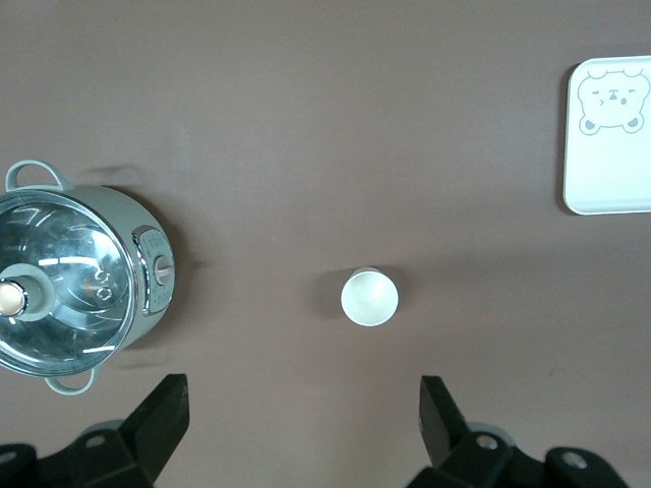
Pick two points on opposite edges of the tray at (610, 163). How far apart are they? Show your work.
Actual size ≈ 22.2 cm
Edges: (606, 58), (606, 214)
Size in the image = 214 - 58 = 156 px
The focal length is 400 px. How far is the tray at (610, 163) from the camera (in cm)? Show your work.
Distance from the camera = focal length * actual size / size in the image = 400 * 22.2 / 156 = 56.9 cm
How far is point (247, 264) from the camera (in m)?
0.616
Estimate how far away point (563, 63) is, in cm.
56.4
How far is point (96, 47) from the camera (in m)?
0.570
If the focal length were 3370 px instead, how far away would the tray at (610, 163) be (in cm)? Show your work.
Distance from the camera = focal length * actual size / size in the image = 3370 * 22.2 / 156 = 479.6 cm
